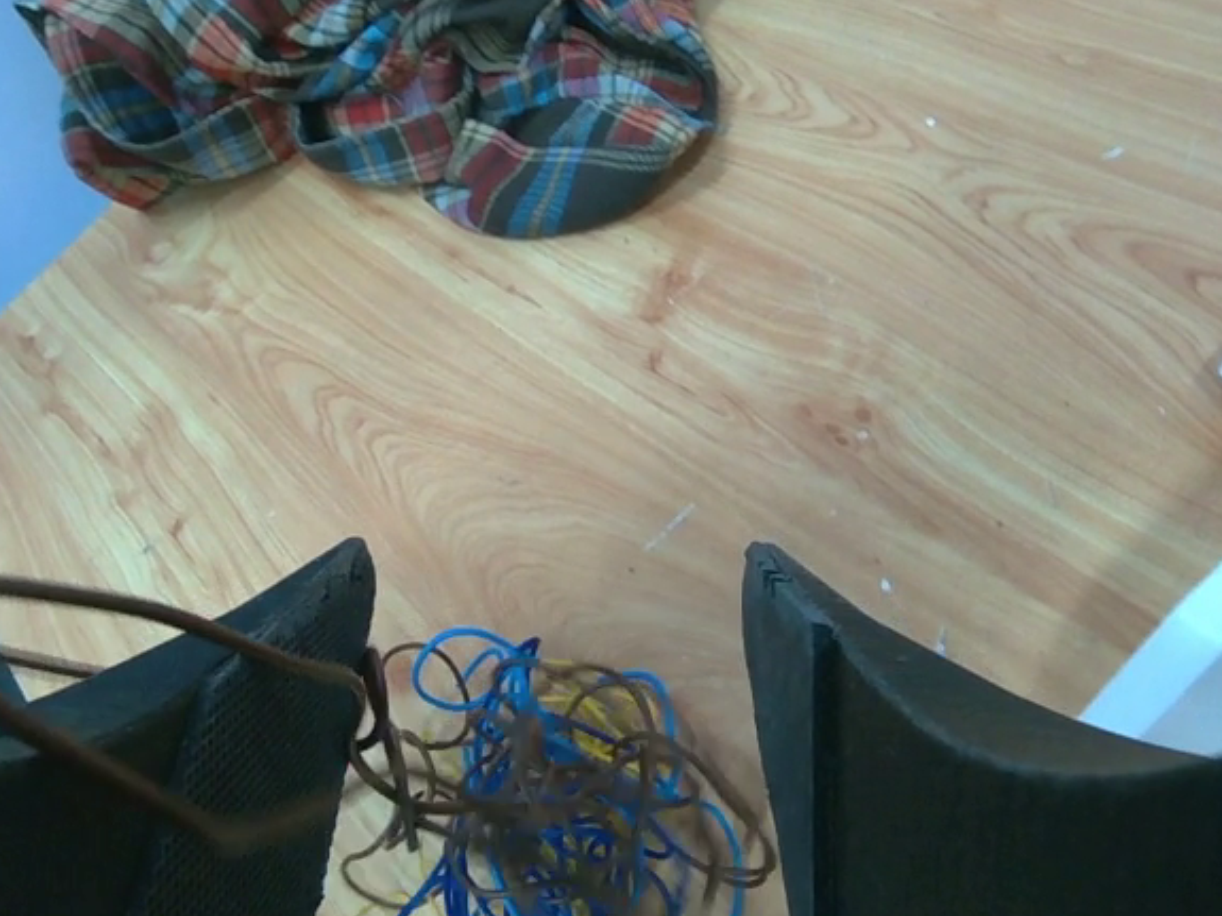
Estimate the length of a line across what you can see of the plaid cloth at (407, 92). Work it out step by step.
True size ≈ 29.5 cm
Endpoints: (62, 92), (717, 92)
Size in pixels = 717 - 62 = 655 px
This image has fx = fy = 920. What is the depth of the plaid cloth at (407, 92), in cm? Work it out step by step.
Depth = focal length × true size / size in pixels = 920 × 29.5 / 655 = 41.4 cm
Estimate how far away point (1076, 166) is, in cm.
31.5
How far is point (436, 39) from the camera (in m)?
0.38
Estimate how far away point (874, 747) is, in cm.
8.2
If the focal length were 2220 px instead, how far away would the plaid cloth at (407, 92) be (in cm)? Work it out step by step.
Depth = focal length × true size / size in pixels = 2220 × 29.5 / 655 = 100.0 cm
